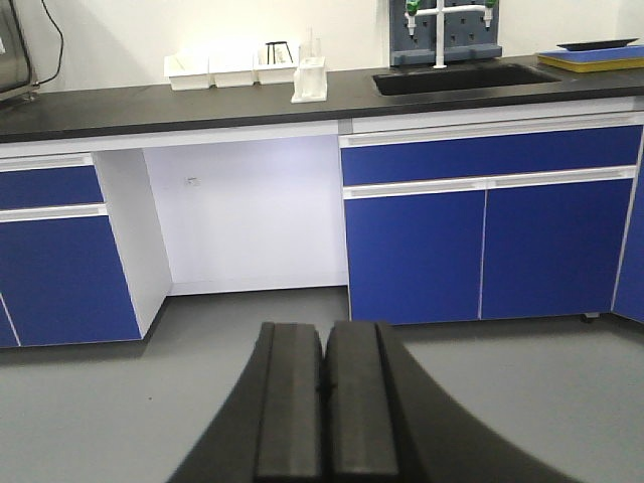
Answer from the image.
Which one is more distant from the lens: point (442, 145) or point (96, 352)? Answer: point (96, 352)
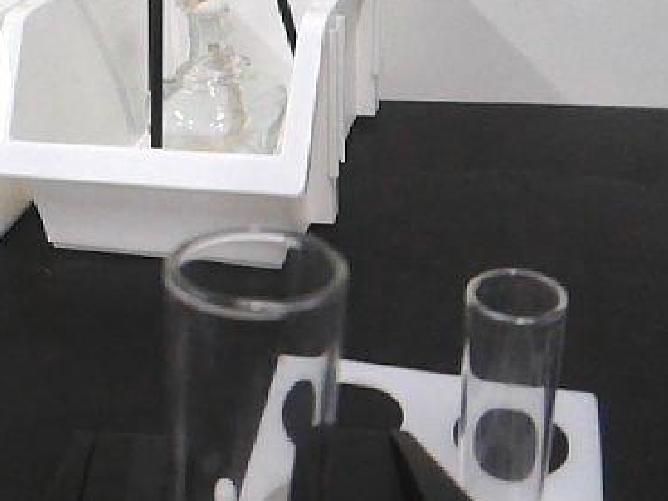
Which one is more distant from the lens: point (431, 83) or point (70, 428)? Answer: point (431, 83)
